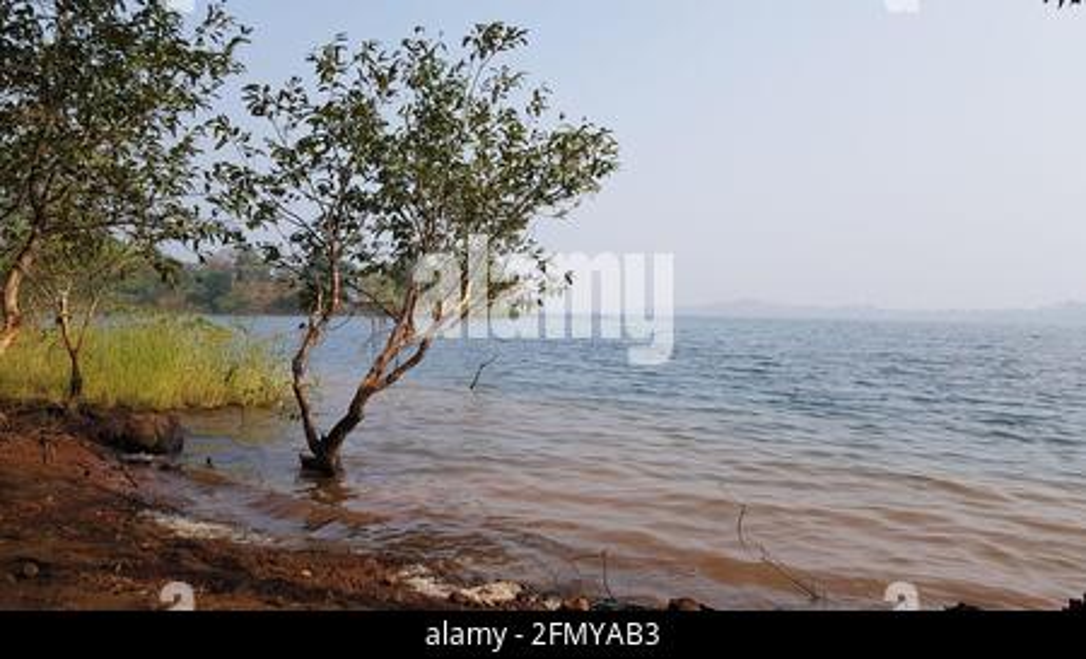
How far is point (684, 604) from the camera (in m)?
7.809
